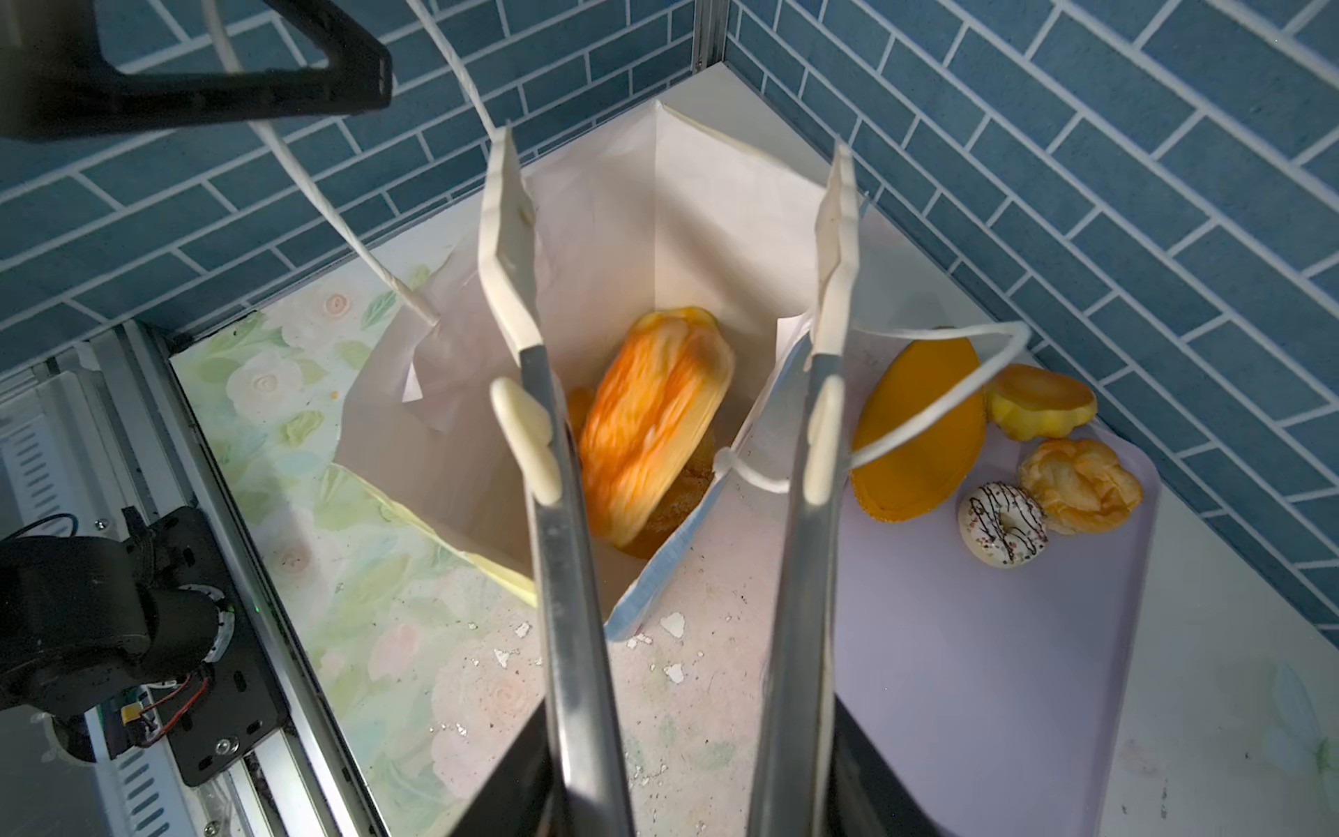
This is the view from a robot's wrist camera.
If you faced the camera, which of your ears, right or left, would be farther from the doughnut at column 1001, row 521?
Right
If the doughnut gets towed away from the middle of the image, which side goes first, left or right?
Right
